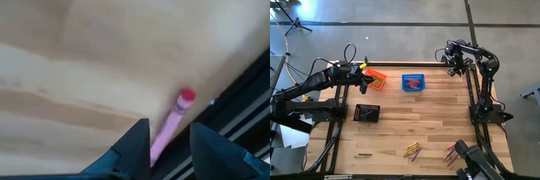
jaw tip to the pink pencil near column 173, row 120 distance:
4.3 centimeters
